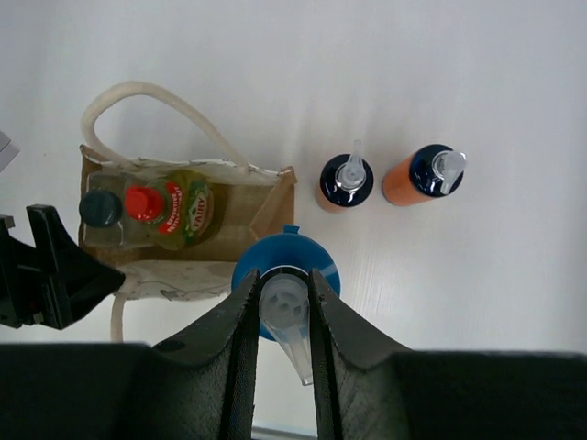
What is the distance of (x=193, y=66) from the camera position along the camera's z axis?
512mm

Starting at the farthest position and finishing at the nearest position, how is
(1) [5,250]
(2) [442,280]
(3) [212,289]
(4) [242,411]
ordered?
(2) [442,280] → (3) [212,289] → (1) [5,250] → (4) [242,411]

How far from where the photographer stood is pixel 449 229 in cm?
49.9

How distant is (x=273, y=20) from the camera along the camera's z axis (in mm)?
513

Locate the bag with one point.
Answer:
(266, 197)

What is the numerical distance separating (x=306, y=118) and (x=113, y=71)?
288 millimetres

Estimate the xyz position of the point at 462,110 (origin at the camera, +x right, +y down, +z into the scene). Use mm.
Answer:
(239, -159, 504)

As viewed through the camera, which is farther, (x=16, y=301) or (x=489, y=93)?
(x=489, y=93)

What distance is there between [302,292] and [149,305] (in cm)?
43.4

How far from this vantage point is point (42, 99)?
20.17 inches

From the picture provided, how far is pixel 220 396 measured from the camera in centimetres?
6.6

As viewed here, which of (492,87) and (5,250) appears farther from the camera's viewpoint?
(492,87)

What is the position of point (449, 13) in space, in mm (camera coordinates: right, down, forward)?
(225, -301, 510)

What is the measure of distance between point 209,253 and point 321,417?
16.56 inches

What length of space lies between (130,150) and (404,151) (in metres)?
0.387

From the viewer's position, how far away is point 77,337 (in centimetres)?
50.0

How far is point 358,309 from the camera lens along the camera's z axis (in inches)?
19.58

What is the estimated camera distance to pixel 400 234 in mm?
500
